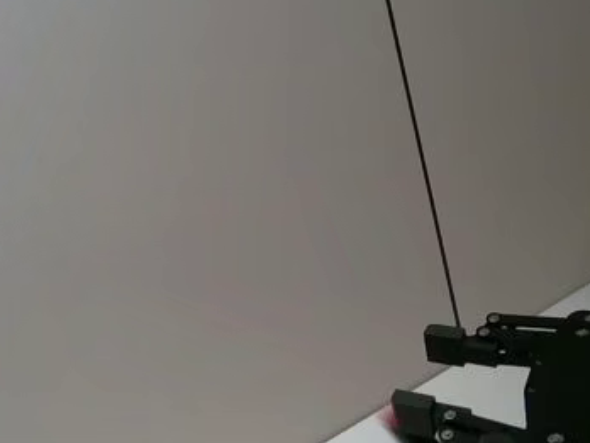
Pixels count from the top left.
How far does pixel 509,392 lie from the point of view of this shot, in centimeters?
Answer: 56.3 cm.
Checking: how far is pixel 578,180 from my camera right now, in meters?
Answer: 0.671 m.
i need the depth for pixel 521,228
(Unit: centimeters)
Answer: 64.5 cm.
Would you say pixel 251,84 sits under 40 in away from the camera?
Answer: Yes.
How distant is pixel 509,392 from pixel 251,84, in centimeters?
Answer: 33.5 cm.
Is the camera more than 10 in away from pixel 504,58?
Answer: Yes.
